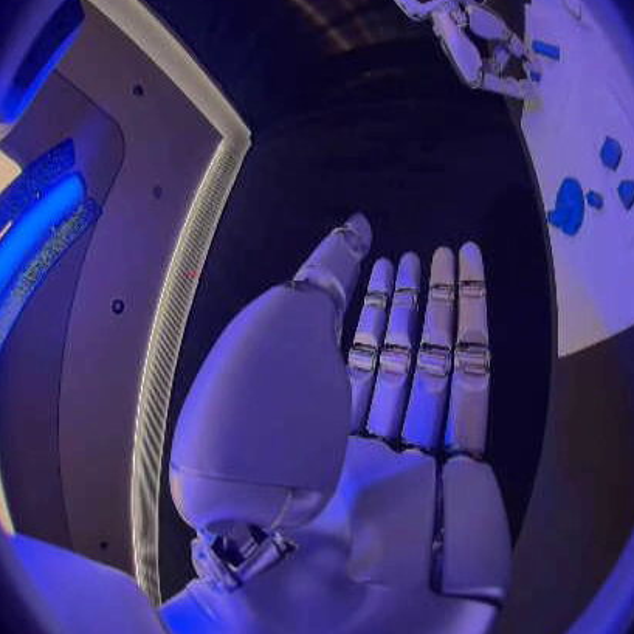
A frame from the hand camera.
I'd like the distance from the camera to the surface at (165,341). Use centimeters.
122.5 cm
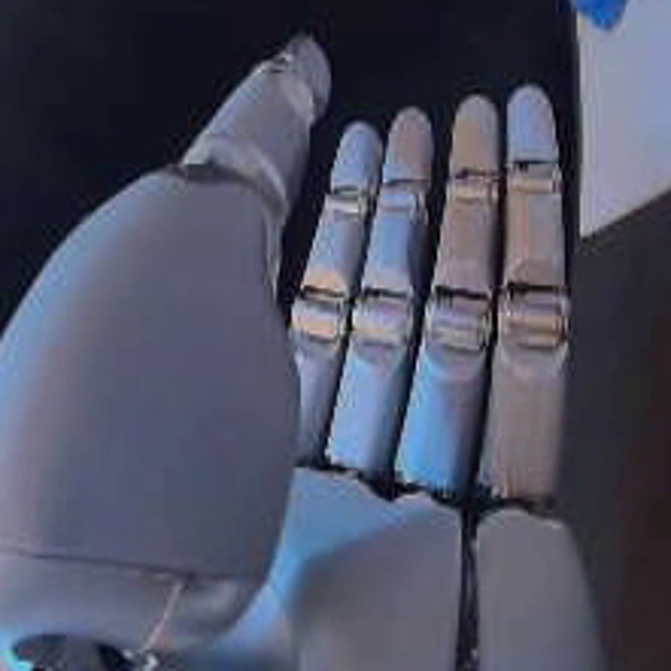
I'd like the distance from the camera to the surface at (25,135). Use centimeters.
81.5 cm
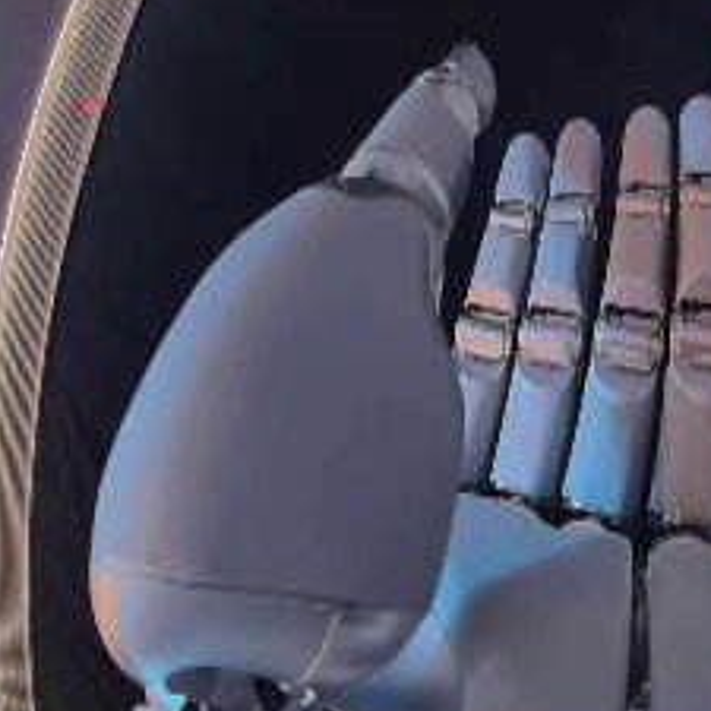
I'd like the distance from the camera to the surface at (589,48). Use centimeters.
55.7 cm
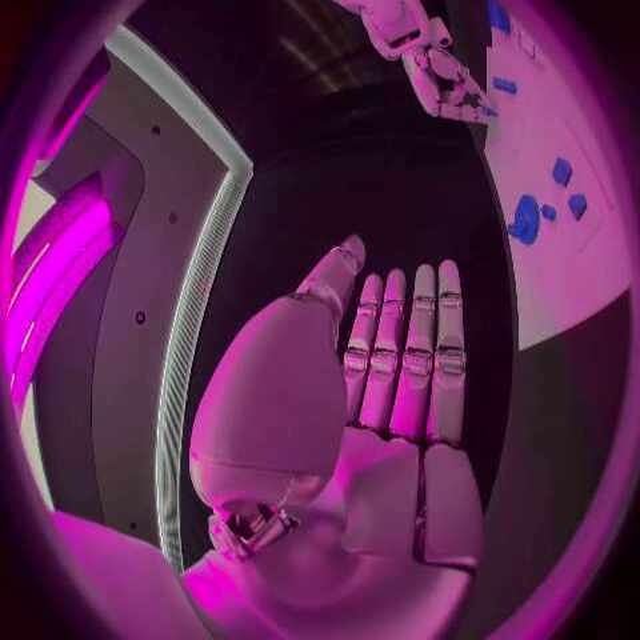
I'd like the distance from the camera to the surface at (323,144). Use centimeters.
116.7 cm
